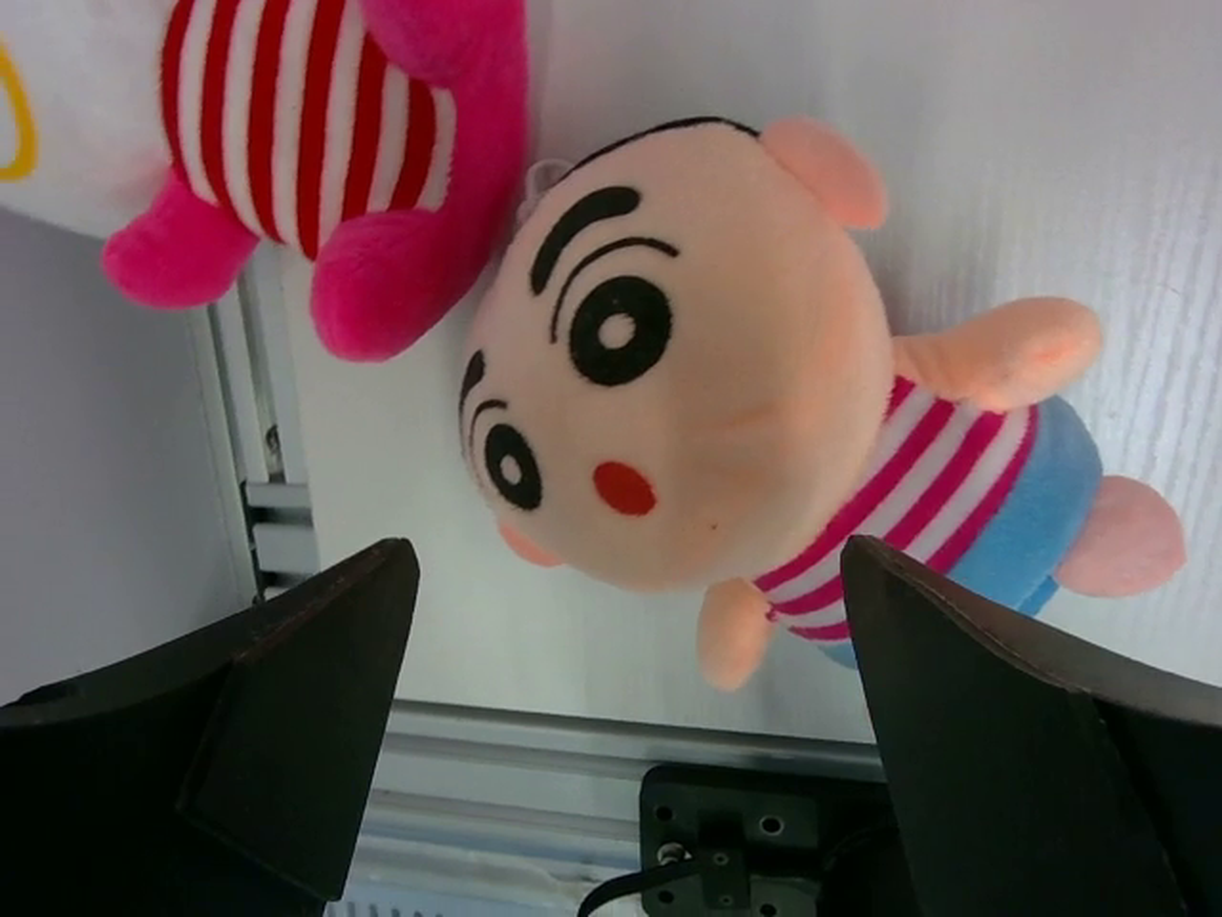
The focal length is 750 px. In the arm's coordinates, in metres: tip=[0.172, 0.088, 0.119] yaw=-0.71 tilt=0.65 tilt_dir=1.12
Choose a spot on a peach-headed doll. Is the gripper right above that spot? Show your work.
Peach-headed doll: pixel (694, 409)
Spot straight below the gripper: (637, 534)
Offset right in the image ~ 0.012 m
Offset up in the image ~ 0.029 m
Image right, in the arm's axes = (cos(yaw), sin(yaw)) = (cos(-0.71), sin(-0.71)) = (0.758, -0.652)
Image up, in the arm's axes = (-sin(yaw), cos(yaw)) = (0.652, 0.758)
Move = offset right * image right + offset up * image up = 0.012 * (0.758, -0.652) + 0.029 * (0.652, 0.758) = (0.028, 0.014) m
Target = tip + move = (0.172, 0.088) + (0.028, 0.014) = (0.200, 0.102) m
Length of the move = sqrt(0.028**2 + 0.014**2) = 0.031 m
Lined up (within 0.02 m)? 0.031 >= 0.02, so no
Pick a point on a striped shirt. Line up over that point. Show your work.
Striped shirt: pixel (298, 132)
Spot straight below the gripper: (637, 534)
Offset right in the image ~ -0.091 m
Offset up in the image ~ 0.091 m
Image right, in the arm's axes = (cos(yaw), sin(yaw)) = (cos(-0.71), sin(-0.71)) = (0.758, -0.652)
Image up, in the arm's axes = (-sin(yaw), cos(yaw)) = (0.652, 0.758)
Move = offset right * image right + offset up * image up = -0.091 * (0.758, -0.652) + 0.091 * (0.652, 0.758) = (-0.010, 0.128) m
Target = tip + move = (0.172, 0.088) + (-0.010, 0.128) = (0.162, 0.216) m
Length of the move = sqrt((-0.010)**2 + 0.128**2) = 0.128 m
Lined up to begin with (within 0.02 m)? 0.128 >= 0.02, so no
